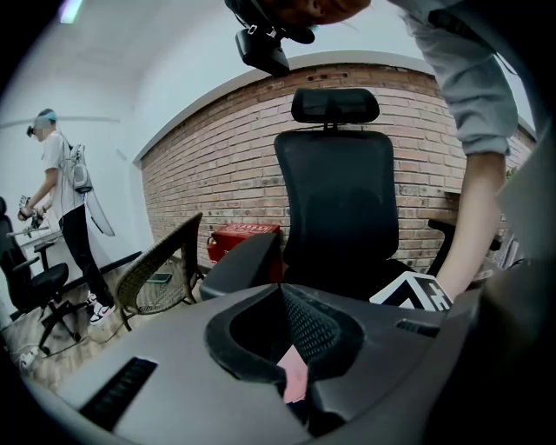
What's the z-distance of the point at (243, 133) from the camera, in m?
0.716 m
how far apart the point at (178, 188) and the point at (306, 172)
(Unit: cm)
118.0 cm
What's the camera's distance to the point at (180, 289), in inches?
18.5 in
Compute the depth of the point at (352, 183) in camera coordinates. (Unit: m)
0.454 m
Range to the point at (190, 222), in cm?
44.6 cm
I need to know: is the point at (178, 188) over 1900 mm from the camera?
No
